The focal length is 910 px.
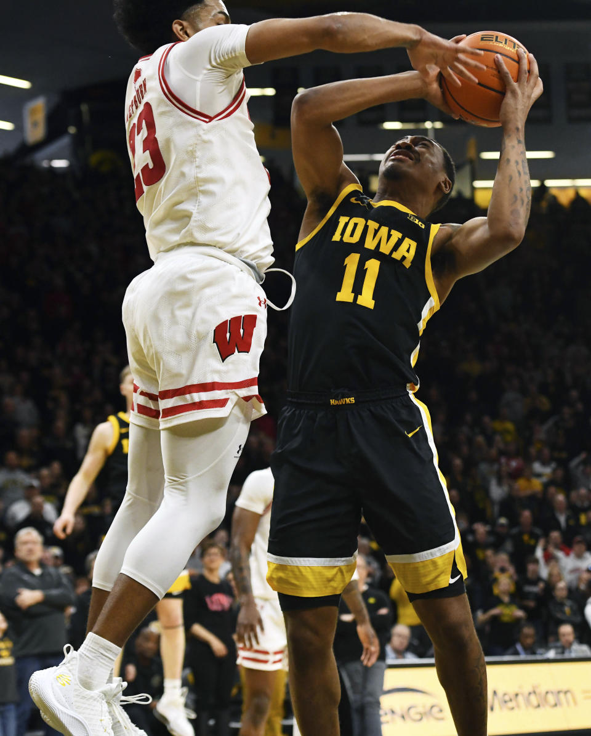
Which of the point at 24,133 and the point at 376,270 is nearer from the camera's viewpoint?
the point at 376,270

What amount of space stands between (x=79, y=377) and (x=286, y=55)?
11046 mm

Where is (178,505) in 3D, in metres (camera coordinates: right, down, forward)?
(-0.33, 0.39, 2.56)

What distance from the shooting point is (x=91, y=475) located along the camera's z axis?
6199 mm

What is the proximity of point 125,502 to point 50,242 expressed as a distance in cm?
1318

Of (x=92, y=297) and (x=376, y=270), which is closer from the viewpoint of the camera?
(x=376, y=270)

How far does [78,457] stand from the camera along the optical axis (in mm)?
11727

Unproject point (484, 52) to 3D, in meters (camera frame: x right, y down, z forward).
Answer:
(0.65, -1.08, 3.10)

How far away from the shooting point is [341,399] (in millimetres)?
3039

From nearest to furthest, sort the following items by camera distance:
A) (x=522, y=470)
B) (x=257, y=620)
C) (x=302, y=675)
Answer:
(x=302, y=675) < (x=257, y=620) < (x=522, y=470)

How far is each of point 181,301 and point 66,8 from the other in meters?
13.9

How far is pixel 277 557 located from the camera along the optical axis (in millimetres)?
2984

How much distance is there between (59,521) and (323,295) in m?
3.34

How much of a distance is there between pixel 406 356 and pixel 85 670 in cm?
147

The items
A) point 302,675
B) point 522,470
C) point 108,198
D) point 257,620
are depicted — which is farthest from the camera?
point 108,198

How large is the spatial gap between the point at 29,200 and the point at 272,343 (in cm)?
487

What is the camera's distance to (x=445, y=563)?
9.66 feet

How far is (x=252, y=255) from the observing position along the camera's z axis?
285 centimetres

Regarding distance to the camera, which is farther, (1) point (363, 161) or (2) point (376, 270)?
(1) point (363, 161)

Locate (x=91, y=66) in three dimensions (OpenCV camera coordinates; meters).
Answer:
(-3.79, -5.58, 16.81)

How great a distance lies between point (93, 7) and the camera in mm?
14664

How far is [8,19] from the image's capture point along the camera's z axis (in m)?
15.1

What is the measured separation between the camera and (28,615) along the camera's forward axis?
6.96 meters
